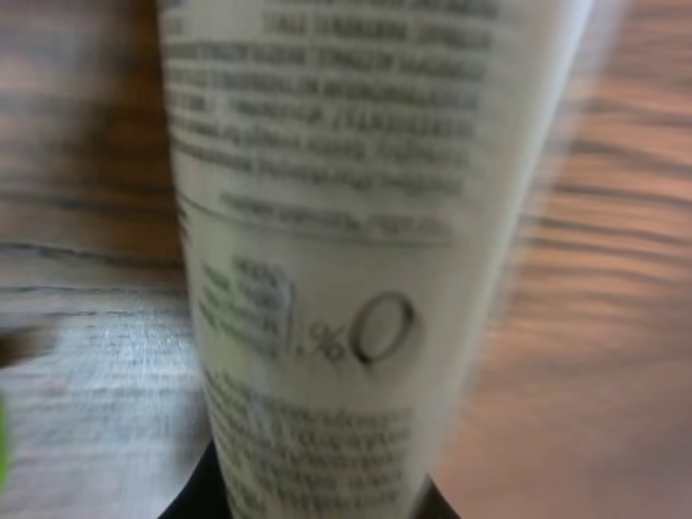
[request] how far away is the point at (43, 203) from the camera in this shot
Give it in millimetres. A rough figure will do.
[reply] 78 millimeters
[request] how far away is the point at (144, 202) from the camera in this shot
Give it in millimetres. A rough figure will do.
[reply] 83 millimeters
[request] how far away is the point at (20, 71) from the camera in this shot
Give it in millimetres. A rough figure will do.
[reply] 68 millimeters
